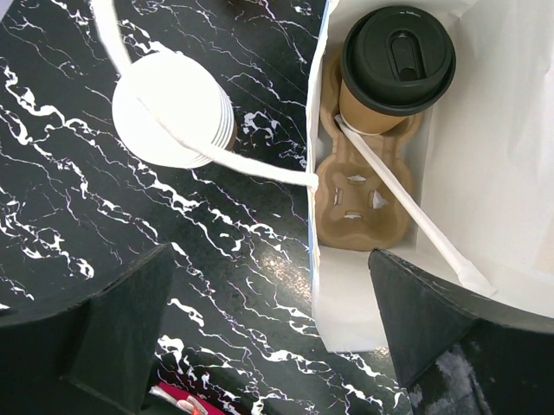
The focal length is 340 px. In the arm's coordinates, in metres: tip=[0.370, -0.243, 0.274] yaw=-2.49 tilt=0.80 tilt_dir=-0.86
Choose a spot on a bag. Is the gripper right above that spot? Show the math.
Bag: pixel (518, 130)
Spot straight below the gripper: (290, 211)
Error right in the picture ≈ 0.151 m
Error up in the picture ≈ 0.068 m
Picture right, in the arm's axes = (cos(yaw), sin(yaw)) = (cos(-2.49), sin(-2.49)) = (-0.795, -0.606)
Picture up, in the arm's axes = (-sin(yaw), cos(yaw)) = (0.606, -0.795)
Move = error right × picture right + error up × picture up = 0.151 × (-0.795, -0.606) + 0.068 × (0.606, -0.795) = (-0.079, -0.146) m
Goal = tip + move = (0.370, -0.243) + (-0.079, -0.146) = (0.291, -0.389) m
Distance to move = √((-0.079)² + (-0.146)²) = 0.166 m
Lined up (within 0.02 m)? 0.166 ≥ 0.02, so no
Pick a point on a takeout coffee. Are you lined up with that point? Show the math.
Takeout coffee: pixel (398, 60)
Spot straight below the gripper: (290, 211)
Error right in the picture ≈ 0.084 m
Error up in the picture ≈ 0.126 m
Picture right, in the arm's axes = (cos(yaw), sin(yaw)) = (cos(-2.49), sin(-2.49)) = (-0.795, -0.606)
Picture up, in the arm's axes = (-sin(yaw), cos(yaw)) = (0.606, -0.795)
Move = error right × picture right + error up × picture up = 0.084 × (-0.795, -0.606) + 0.126 × (0.606, -0.795) = (0.010, -0.151) m
Goal = tip + move = (0.370, -0.243) + (0.010, -0.151) = (0.380, -0.394) m
Distance to move = √(0.010² + (-0.151)²) = 0.151 m
Lined up (within 0.02 m)? 0.151 ≥ 0.02, so no
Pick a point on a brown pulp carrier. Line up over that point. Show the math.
Brown pulp carrier: pixel (355, 194)
Spot straight below the gripper: (290, 211)
Error right in the picture ≈ 0.077 m
Error up in the picture ≈ 0.022 m
Picture right, in the arm's axes = (cos(yaw), sin(yaw)) = (cos(-2.49), sin(-2.49)) = (-0.795, -0.606)
Picture up, in the arm's axes = (-sin(yaw), cos(yaw)) = (0.606, -0.795)
Move = error right × picture right + error up × picture up = 0.077 × (-0.795, -0.606) + 0.022 × (0.606, -0.795) = (-0.048, -0.064) m
Goal = tip + move = (0.370, -0.243) + (-0.048, -0.064) = (0.322, -0.307) m
Distance to move = √((-0.048)² + (-0.064)²) = 0.080 m
Lined up already (within 0.02 m)? 0.080 ≥ 0.02, so no
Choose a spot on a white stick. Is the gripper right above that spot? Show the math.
White stick: pixel (425, 222)
Spot straight below the gripper: (290, 211)
Error right in the picture ≈ 0.109 m
Error up in the picture ≈ 0.004 m
Picture right, in the arm's axes = (cos(yaw), sin(yaw)) = (cos(-2.49), sin(-2.49)) = (-0.795, -0.606)
Picture up, in the arm's axes = (-sin(yaw), cos(yaw)) = (0.606, -0.795)
Move = error right × picture right + error up × picture up = 0.109 × (-0.795, -0.606) + 0.004 × (0.606, -0.795) = (-0.084, -0.069) m
Goal = tip + move = (0.370, -0.243) + (-0.084, -0.069) = (0.286, -0.312) m
Distance to move = √((-0.084)² + (-0.069)²) = 0.109 m
Lined up (within 0.02 m)? 0.109 ≥ 0.02, so no
